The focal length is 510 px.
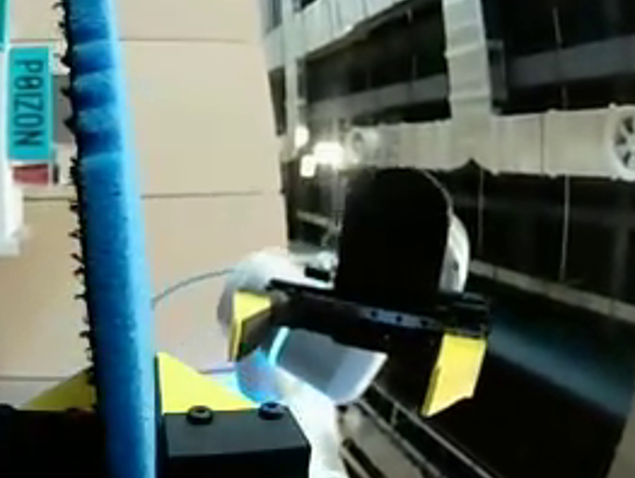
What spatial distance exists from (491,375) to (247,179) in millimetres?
4456

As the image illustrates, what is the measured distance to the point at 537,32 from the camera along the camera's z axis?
492.3 centimetres

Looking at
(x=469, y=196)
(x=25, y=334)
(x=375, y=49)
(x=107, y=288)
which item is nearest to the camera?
(x=107, y=288)

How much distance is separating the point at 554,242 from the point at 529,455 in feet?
7.452

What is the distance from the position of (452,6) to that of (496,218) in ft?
8.087

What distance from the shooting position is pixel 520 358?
16.487 feet

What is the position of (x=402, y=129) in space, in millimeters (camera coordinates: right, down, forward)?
(1165, -1387, 6641)

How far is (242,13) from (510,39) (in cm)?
399.2

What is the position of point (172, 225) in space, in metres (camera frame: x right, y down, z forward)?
(-0.647, -0.057, 2.225)

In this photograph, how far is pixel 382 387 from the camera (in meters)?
7.014

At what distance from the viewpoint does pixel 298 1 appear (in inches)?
314.22

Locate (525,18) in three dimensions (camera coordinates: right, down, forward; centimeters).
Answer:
(249.2, -223.2, 501.1)

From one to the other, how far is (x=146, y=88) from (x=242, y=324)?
7.412 ft

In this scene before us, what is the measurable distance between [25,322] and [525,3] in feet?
18.262

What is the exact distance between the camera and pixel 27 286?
193.4cm

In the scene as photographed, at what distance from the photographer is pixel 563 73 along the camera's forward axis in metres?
4.766

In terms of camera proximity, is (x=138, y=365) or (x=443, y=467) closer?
(x=138, y=365)

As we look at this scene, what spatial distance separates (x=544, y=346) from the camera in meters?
4.998

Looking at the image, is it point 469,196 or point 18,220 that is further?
point 469,196

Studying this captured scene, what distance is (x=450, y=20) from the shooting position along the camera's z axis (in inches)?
219.77

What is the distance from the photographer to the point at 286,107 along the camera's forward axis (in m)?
8.289

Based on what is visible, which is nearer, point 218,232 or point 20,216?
point 20,216

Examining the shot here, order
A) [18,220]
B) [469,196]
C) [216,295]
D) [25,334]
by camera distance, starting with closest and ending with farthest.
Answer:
[18,220] → [25,334] → [216,295] → [469,196]
